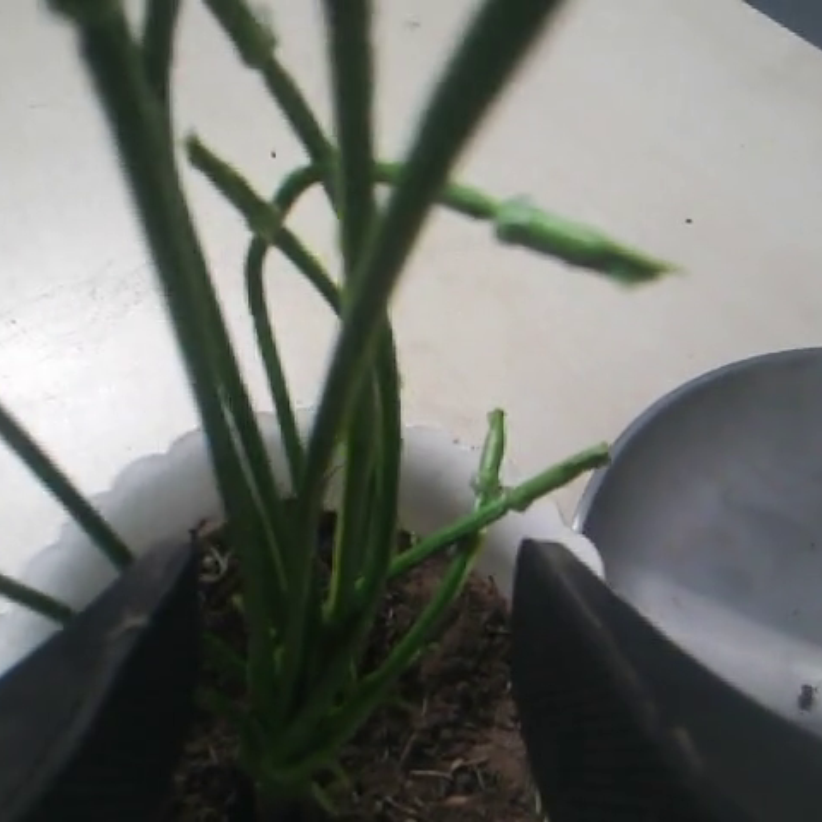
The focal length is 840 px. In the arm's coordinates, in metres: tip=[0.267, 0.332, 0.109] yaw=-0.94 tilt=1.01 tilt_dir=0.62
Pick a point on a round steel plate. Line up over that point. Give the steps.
Round steel plate: at (759, 497)
Spot straight below the gripper: (346, 745)
Gap right in the image ≈ 0.137 m
Gap up in the image ≈ 0.092 m
Image right, in the arm's axes = (cos(yaw), sin(yaw)) = (cos(-0.94), sin(-0.94)) = (0.590, -0.808)
Image up, in the arm's axes = (-sin(yaw), cos(yaw)) = (0.808, 0.590)
Move = gap right * image right + gap up * image up = 0.137 * (0.590, -0.808) + 0.092 * (0.808, 0.590) = (0.155, -0.056) m
Goal = tip + move = (0.267, 0.332) + (0.155, -0.056) = (0.422, 0.276) m
Length of the move = sqrt(0.155^2 + (-0.056)^2) = 0.165 m
Lined up before the move (within 0.02 m)? 0.165 >= 0.02, so no
